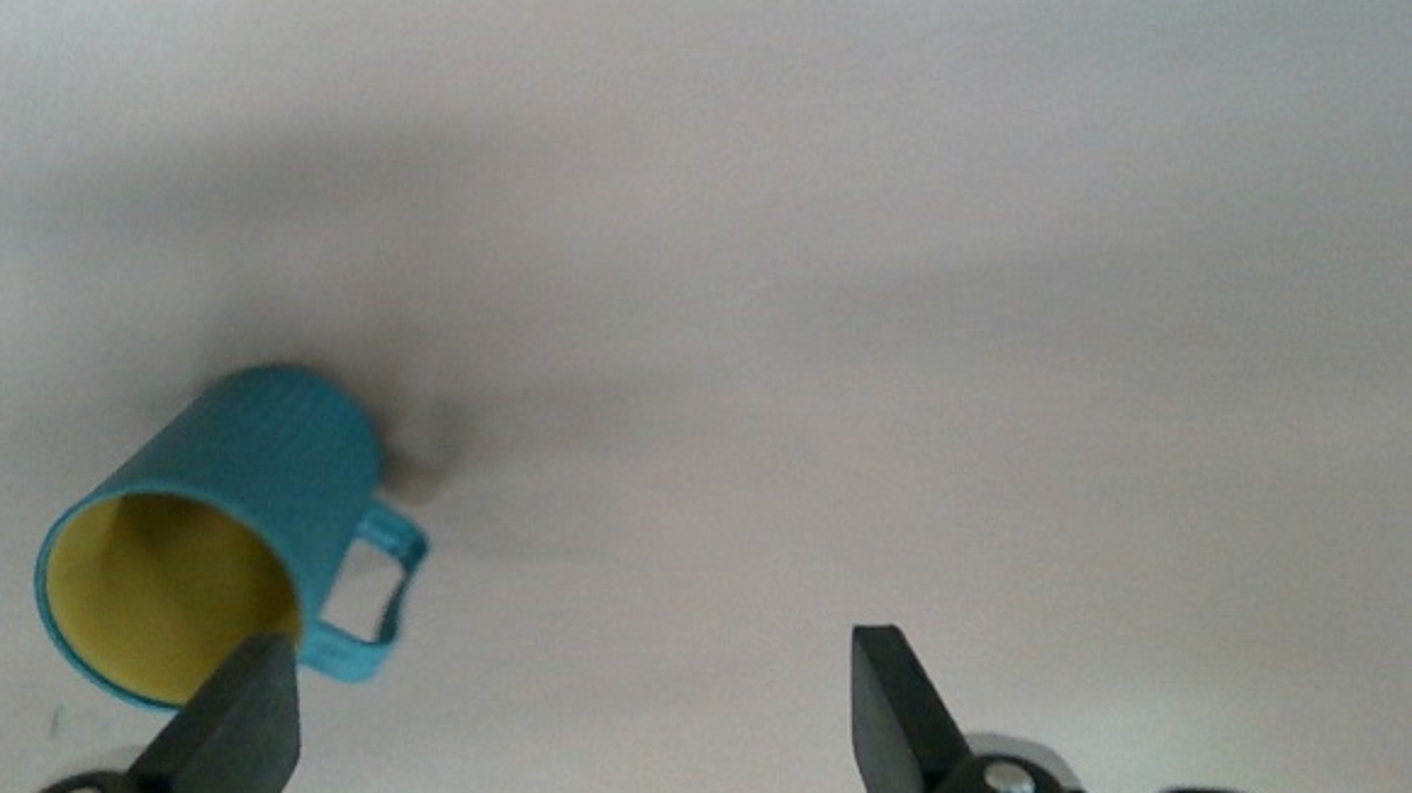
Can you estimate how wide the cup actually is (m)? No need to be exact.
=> Around 0.11 metres across.
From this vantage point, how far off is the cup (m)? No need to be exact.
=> Close to 0.31 metres.
